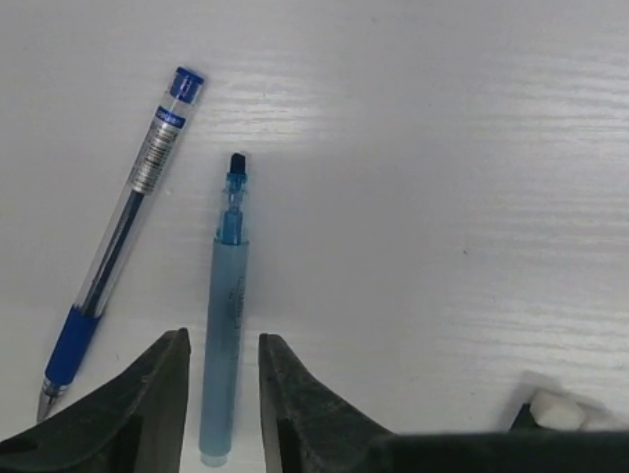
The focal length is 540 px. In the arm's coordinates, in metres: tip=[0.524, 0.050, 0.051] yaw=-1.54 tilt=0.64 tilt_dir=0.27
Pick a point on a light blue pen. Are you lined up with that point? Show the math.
Light blue pen: at (232, 242)
Going straight down, the gripper lands at: (237, 313)
Error right in the image: about -0.001 m
Error up in the image: about 0.023 m
Image right, in the arm's axes = (cos(yaw), sin(yaw)) = (cos(-1.54), sin(-1.54)) = (0.031, -1.000)
Image up, in the arm's axes = (-sin(yaw), cos(yaw)) = (1.000, 0.031)
Move = error right * image right + error up * image up = -0.001 * (0.031, -1.000) + 0.023 * (1.000, 0.031) = (0.023, 0.002) m
New position = tip + move = (0.524, 0.050) + (0.023, 0.002) = (0.547, 0.052) m
Length of the move = sqrt(0.023^2 + 0.002^2) = 0.023 m
Lined up (within 0.02 m)? 0.023 >= 0.02, so no
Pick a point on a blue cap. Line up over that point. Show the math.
Blue cap: at (186, 85)
Going straight down, the gripper lands at: (237, 313)
Error right in the image: about -0.012 m
Error up in the image: about 0.067 m
Image right, in the arm's axes = (cos(yaw), sin(yaw)) = (cos(-1.54), sin(-1.54)) = (0.031, -1.000)
Image up, in the arm's axes = (-sin(yaw), cos(yaw)) = (1.000, 0.031)
Move = error right * image right + error up * image up = -0.012 * (0.031, -1.000) + 0.067 * (1.000, 0.031) = (0.067, 0.014) m
New position = tip + move = (0.524, 0.050) + (0.067, 0.014) = (0.591, 0.064) m
Length of the move = sqrt(0.067^2 + 0.014^2) = 0.068 m
Lined up before moving (within 0.02 m)? 0.068 >= 0.02, so no
